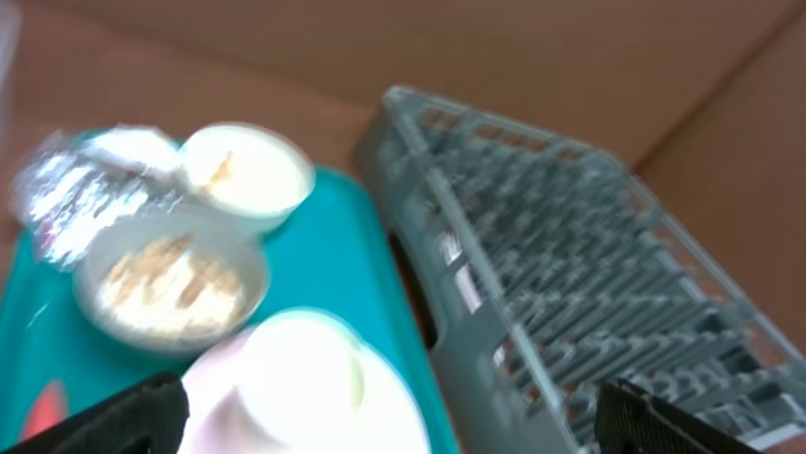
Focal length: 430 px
Q: In an unaltered print of this photo, which half, left or right, should you tell a friend to check for the foil wrapper at 76,191?
A: left
Q: In photo terms, if a rope tied to the scrap-filled bowl at 173,274 is pulled rightwards, does the scrap-filled bowl at 173,274 move toward the centre or away from the centre?
A: toward the centre
